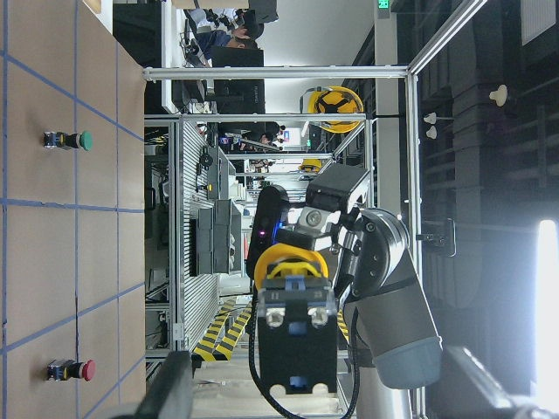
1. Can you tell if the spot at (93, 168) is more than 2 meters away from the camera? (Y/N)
N.
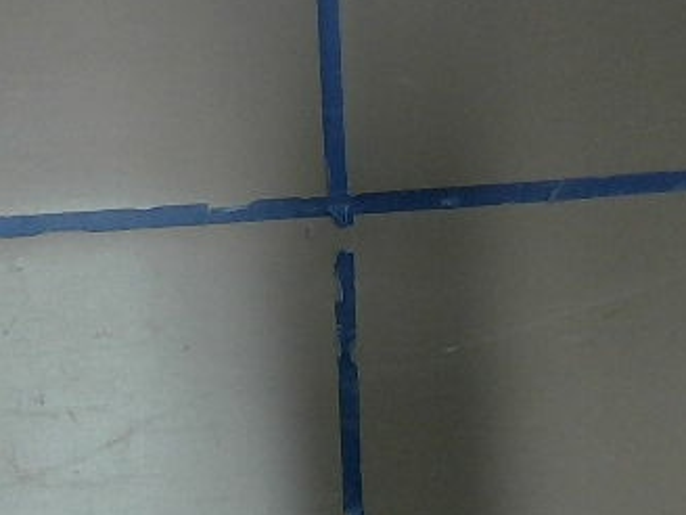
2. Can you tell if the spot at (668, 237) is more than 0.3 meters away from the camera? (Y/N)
Y.
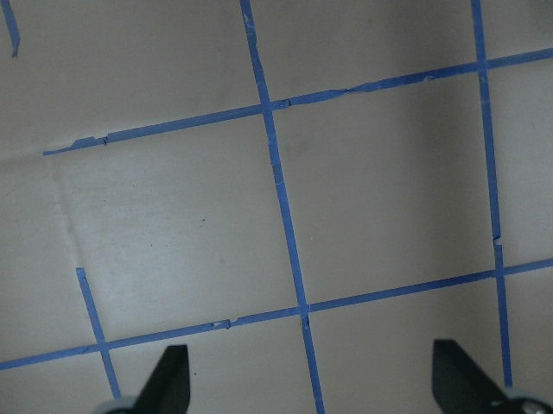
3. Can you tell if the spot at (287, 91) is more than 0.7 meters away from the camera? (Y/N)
N.
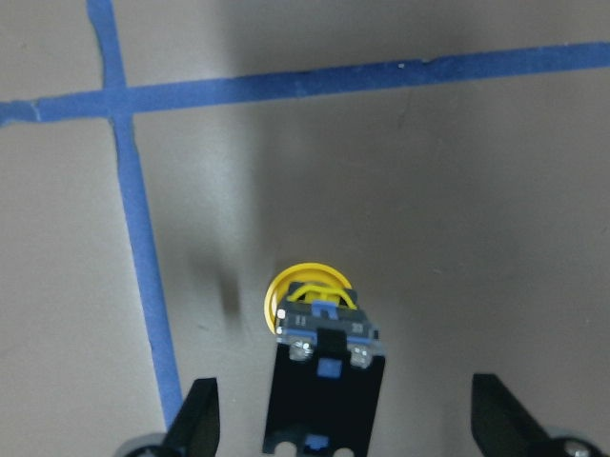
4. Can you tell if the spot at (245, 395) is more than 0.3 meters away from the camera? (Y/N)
N.
